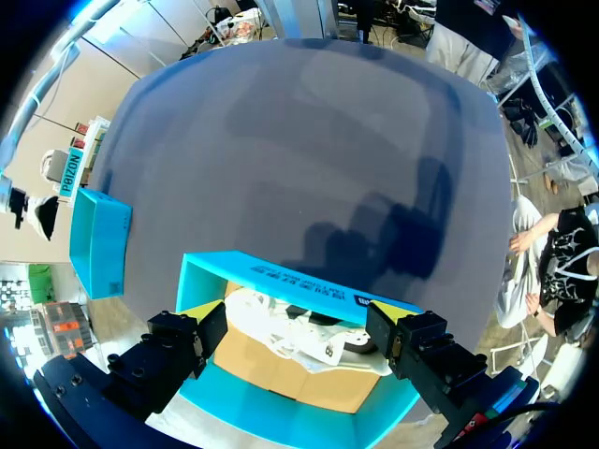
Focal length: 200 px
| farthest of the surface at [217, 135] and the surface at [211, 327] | surface at [217, 135] |
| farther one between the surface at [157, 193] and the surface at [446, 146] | surface at [157, 193] |
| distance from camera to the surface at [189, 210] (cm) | 40 |
